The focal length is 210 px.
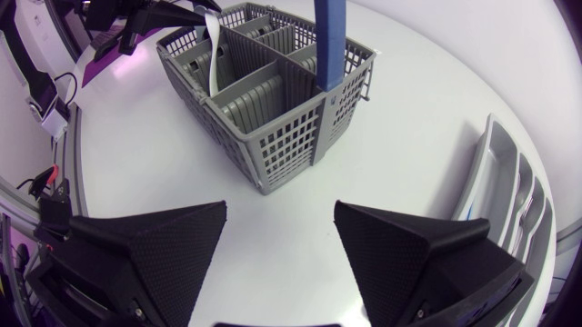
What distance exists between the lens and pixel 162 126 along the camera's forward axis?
11.15 inches

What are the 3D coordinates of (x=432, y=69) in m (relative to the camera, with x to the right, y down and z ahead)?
(0.333, -0.187, 0.344)

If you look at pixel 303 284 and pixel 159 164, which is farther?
pixel 159 164

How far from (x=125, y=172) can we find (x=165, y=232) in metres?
0.278

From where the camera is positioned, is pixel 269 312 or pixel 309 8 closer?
pixel 269 312

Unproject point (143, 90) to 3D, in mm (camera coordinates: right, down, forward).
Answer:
(-284, -128, 338)

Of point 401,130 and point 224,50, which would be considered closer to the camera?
point 224,50

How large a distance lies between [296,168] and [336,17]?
5.99 inches

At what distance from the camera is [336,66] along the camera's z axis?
12.3cm

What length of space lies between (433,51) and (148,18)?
60.2cm

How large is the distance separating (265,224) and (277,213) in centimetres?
1.7

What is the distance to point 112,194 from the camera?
0.741ft

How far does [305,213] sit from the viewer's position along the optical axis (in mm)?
212

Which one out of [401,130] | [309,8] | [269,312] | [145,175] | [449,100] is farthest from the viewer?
[309,8]

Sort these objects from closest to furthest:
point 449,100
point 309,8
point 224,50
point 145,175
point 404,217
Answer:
1. point 404,217
2. point 224,50
3. point 145,175
4. point 449,100
5. point 309,8

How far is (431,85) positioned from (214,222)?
0.429 meters

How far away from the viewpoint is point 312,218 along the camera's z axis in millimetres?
209

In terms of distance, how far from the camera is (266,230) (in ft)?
0.670

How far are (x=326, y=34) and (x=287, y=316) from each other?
23.4 cm

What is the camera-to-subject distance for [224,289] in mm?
172

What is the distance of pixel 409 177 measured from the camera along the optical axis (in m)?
0.225

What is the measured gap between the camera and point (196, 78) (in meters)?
0.218

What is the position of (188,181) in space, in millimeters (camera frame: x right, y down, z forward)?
(-116, 35, 236)
